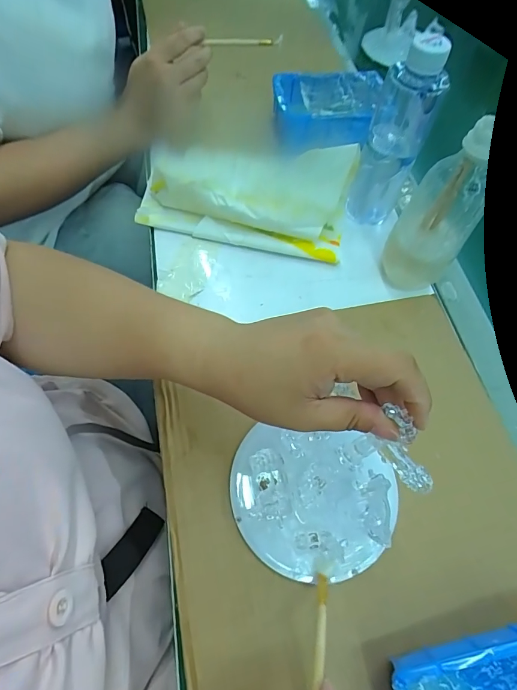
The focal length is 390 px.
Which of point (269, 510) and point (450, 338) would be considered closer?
point (269, 510)

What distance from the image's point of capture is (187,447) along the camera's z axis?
12.73 inches

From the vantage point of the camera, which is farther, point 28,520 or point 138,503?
point 138,503

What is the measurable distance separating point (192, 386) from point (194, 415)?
10.1 centimetres

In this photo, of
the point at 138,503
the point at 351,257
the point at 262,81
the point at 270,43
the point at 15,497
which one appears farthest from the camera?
the point at 262,81

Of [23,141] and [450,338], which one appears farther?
[23,141]

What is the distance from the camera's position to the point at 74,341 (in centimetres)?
27.3

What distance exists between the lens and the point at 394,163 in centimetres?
39.6

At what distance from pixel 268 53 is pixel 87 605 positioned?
0.625m

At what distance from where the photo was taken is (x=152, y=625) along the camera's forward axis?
310mm

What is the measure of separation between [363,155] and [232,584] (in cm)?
41.7

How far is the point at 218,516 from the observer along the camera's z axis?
0.972 feet

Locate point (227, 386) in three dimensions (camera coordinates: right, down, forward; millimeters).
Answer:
(-18, 24, 223)

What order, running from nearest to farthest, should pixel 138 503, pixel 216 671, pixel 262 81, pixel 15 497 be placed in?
pixel 15 497 < pixel 216 671 < pixel 138 503 < pixel 262 81

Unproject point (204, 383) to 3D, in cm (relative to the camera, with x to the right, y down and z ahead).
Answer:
(-3.3, 2.3, 23.5)

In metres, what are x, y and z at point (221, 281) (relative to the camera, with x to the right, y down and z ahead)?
(-0.040, -0.068, 0.411)

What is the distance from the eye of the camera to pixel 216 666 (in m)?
0.257

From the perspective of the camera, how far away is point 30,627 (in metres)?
0.173

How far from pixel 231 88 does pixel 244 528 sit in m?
0.590

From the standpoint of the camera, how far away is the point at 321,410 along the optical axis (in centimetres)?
21.7

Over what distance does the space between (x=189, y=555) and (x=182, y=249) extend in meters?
0.296

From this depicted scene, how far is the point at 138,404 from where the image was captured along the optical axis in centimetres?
45.5

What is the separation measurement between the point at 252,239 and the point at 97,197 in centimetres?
31.0
